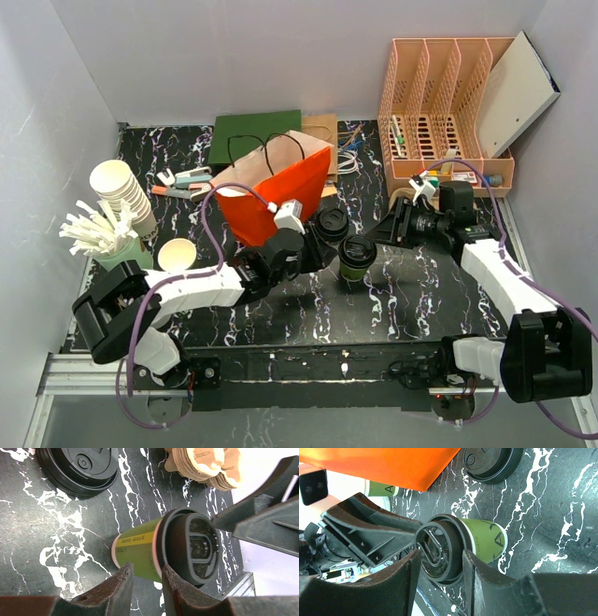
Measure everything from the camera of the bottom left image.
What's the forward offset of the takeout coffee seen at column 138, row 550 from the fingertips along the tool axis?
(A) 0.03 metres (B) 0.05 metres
(A) 0.03 metres
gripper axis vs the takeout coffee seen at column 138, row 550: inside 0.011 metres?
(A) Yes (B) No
(B) No
